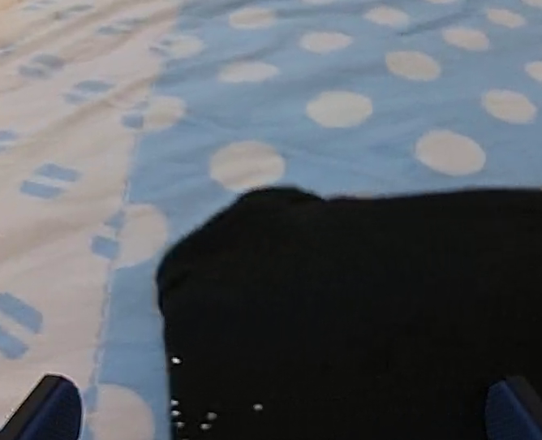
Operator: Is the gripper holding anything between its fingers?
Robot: No, its fingers are apart and it doesn't appear to be gripping anything.
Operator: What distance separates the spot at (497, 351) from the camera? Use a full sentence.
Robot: Seen from the camera, the spot at (497, 351) lies at a depth of 5.2 inches.
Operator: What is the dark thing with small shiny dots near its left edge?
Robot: It is a piece of black fabric that looks like a folded garment.
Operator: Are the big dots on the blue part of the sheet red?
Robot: No, the dots on the blue part are white or cream.
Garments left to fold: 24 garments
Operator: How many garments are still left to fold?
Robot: 24 garments
